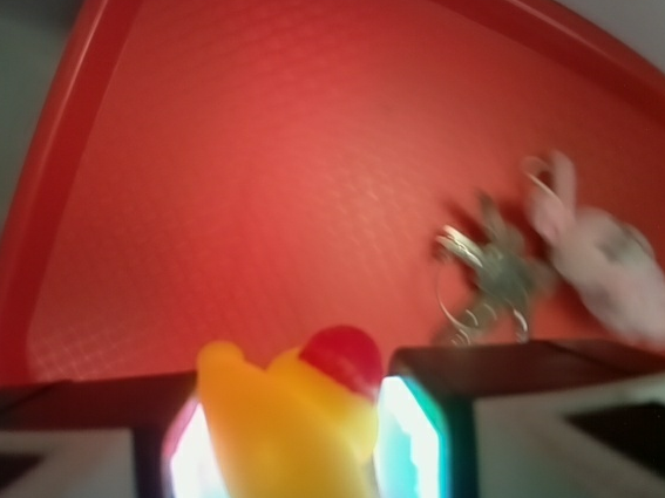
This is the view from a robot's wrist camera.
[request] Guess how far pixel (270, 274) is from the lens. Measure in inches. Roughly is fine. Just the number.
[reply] 7
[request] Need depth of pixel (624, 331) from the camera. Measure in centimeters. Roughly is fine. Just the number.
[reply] 18
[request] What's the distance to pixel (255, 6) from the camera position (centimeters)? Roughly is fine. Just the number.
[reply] 16
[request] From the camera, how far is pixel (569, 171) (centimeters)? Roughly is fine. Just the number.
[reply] 18
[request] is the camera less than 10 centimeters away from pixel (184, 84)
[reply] no
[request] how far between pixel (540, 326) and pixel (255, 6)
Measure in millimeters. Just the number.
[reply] 203
